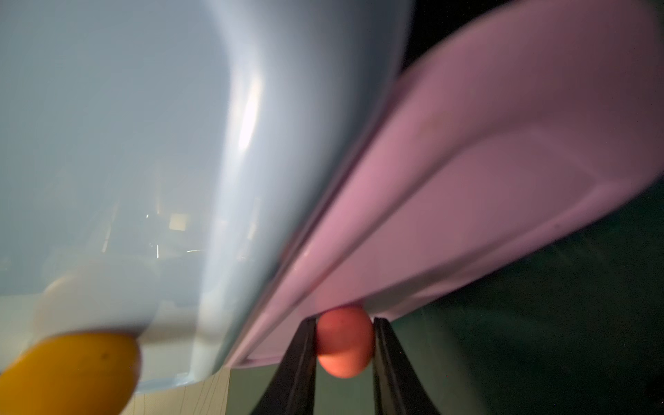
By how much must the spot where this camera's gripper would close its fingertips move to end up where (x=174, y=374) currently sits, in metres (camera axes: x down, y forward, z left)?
(0.031, 0.026, 0.088)

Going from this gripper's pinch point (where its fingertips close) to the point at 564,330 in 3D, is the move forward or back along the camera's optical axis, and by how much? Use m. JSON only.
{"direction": "back", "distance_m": 0.028}

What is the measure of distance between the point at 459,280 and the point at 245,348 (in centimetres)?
9.6

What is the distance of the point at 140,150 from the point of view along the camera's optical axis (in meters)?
0.041

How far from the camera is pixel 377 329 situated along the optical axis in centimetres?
8.5

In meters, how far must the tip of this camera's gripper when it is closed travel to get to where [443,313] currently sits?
0.043

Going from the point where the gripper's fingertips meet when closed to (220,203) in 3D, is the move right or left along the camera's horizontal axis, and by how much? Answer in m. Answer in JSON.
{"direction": "left", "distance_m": 0.029}

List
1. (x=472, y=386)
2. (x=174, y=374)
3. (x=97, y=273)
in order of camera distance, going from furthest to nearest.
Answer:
(x=174, y=374) > (x=472, y=386) > (x=97, y=273)

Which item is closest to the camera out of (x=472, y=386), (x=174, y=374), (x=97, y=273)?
(x=97, y=273)

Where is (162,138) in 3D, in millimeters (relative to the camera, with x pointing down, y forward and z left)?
(-11, 40, 30)

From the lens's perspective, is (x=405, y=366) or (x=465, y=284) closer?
(x=405, y=366)

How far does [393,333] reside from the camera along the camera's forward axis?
0.274 ft

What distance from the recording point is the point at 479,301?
0.088 m

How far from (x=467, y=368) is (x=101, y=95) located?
0.125 m

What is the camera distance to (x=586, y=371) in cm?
6.2

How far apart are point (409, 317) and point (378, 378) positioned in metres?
0.046

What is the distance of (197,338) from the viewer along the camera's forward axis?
9.7cm

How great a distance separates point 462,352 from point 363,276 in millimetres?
52

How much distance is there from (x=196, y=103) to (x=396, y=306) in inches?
3.99

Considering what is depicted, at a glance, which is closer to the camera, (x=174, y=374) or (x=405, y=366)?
(x=405, y=366)

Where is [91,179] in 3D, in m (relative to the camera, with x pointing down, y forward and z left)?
(-0.004, 0.042, 0.044)

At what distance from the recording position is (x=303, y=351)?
0.075m

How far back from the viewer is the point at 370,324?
9.0 centimetres

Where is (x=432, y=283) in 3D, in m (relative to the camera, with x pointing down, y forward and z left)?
(0.028, 0.089, -0.038)

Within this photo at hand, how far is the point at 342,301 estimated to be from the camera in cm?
9.0

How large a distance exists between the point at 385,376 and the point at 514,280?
0.054 metres

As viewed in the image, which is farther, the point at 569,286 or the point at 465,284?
the point at 465,284
